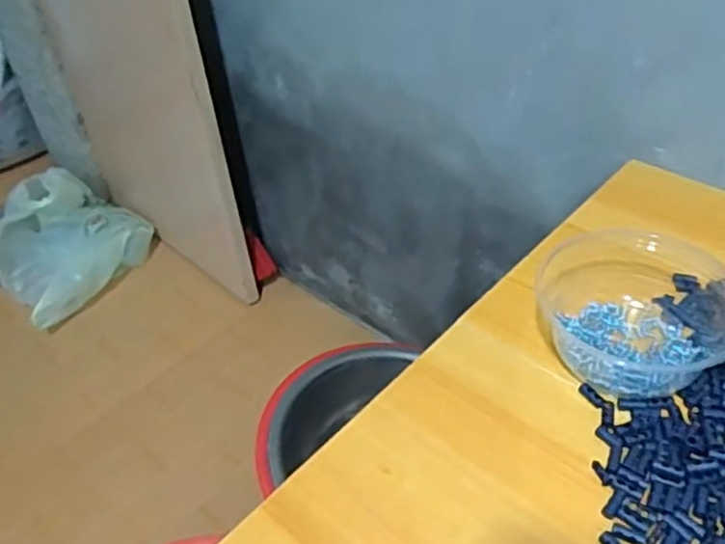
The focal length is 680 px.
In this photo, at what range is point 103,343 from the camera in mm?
1235

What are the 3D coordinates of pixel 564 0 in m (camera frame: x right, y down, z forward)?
(0.190, -0.255, 0.632)

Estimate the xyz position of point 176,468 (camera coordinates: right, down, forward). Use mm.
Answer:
(-274, 290, 1013)

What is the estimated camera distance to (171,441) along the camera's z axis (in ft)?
3.488

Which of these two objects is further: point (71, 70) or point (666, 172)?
point (71, 70)

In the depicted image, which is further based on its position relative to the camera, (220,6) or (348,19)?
(220,6)

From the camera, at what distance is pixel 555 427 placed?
1.448ft

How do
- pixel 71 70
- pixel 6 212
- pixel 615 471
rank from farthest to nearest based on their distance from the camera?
pixel 71 70, pixel 6 212, pixel 615 471

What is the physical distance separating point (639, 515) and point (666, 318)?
171 mm

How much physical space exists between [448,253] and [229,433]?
43.6cm

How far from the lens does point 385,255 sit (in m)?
1.062

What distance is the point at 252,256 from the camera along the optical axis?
1.229 metres

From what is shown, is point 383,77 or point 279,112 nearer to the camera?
point 383,77

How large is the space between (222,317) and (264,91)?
0.436 meters

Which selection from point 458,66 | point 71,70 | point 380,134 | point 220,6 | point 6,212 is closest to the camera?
point 458,66

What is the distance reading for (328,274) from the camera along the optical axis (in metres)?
1.210

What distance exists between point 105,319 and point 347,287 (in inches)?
17.98

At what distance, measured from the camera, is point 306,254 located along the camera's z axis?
1222 millimetres

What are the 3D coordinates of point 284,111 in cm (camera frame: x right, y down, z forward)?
(-11.7, -24.4, 103.5)

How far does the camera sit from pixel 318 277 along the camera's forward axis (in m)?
1.229

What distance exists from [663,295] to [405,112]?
448 millimetres

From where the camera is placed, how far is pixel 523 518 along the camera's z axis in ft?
1.301

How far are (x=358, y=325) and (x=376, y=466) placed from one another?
2.574 ft
